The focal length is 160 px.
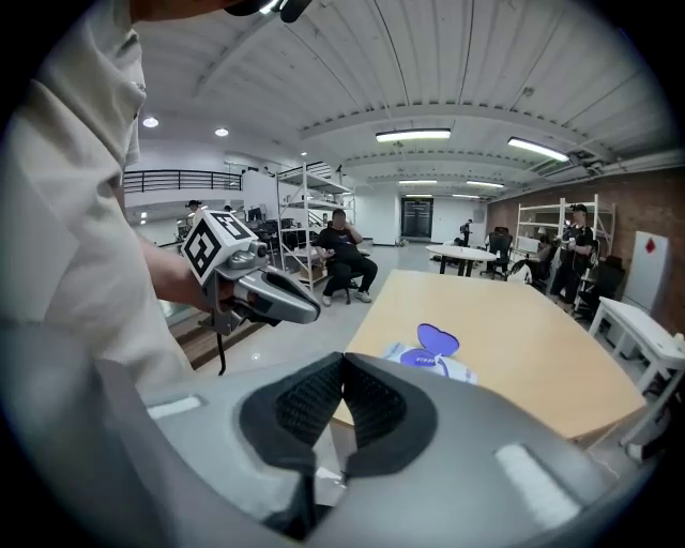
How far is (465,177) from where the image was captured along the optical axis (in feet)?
14.020

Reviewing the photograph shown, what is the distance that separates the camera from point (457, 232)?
5726mm

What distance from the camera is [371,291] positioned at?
267.3 cm

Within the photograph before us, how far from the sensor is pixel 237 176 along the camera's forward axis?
6.684 m

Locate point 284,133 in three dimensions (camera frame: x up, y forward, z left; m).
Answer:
(2.548, 2.256, 1.074)

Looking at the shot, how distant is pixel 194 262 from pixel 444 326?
0.653 m

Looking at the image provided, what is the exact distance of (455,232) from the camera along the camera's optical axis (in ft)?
18.884

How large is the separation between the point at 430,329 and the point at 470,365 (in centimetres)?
14.7

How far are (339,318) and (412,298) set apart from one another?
137.0 cm

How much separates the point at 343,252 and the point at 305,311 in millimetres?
2084

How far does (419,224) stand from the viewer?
5.853 m

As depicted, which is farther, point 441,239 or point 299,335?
point 441,239

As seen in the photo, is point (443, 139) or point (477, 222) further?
point (477, 222)

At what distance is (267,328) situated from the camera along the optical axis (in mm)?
1737

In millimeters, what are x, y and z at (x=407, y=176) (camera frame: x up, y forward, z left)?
(3518, 5021, -2265)

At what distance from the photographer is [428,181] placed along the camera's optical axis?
14.799ft

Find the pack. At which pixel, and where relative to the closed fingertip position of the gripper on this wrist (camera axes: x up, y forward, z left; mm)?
(430, 361), offset (-130, 184, -190)

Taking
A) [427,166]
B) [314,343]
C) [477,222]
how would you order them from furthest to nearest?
[477,222] → [427,166] → [314,343]
